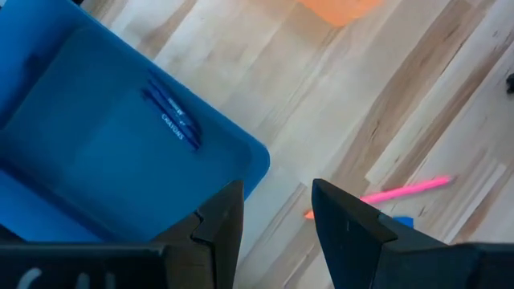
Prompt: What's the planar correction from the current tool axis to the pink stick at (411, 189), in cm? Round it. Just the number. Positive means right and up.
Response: 17, -9

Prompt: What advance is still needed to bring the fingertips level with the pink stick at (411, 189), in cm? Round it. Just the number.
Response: 17

